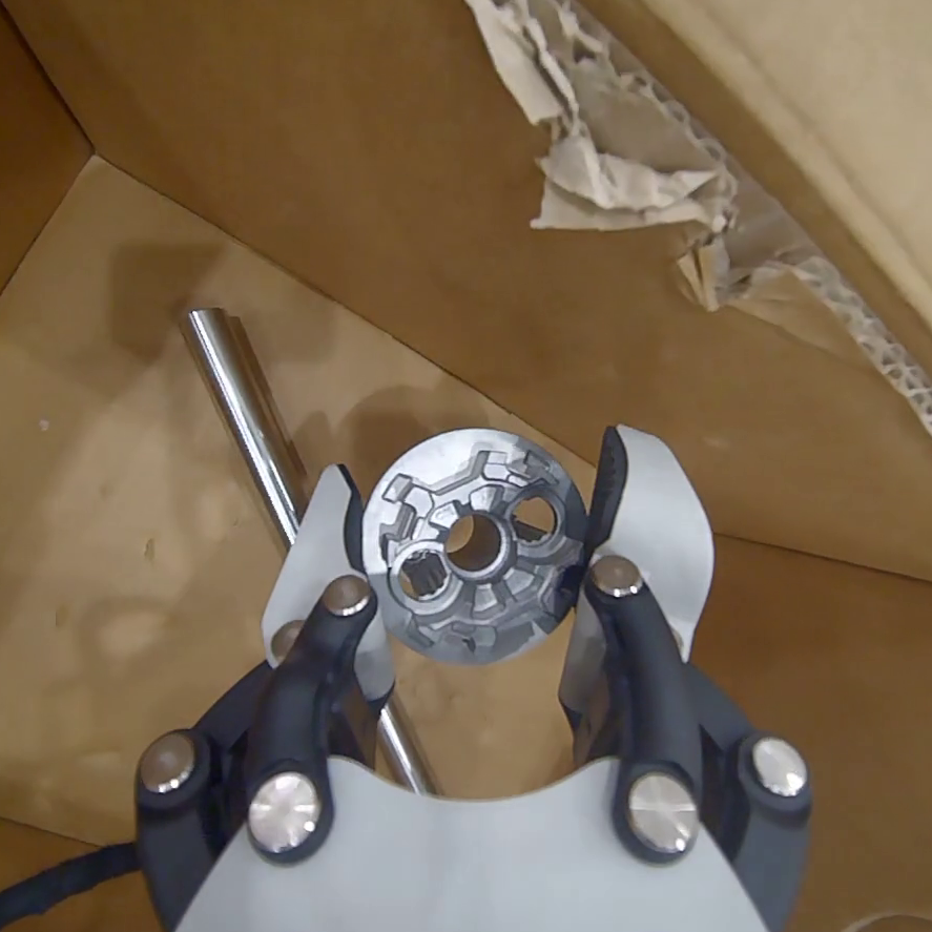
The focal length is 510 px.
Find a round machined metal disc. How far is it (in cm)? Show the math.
Location: (504, 583)
Endpoints: (474, 429), (474, 664)
Size in pixels = 664 - 429 = 235 px
True size ≈ 5.0 cm
Depth = focal length × true size / size in pixels = 510 × 5.0 / 235 = 10.9 cm
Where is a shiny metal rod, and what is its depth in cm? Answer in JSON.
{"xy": [220, 345], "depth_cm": 16.7}
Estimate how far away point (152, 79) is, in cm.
10.0
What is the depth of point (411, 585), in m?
0.11
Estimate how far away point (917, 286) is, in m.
0.07
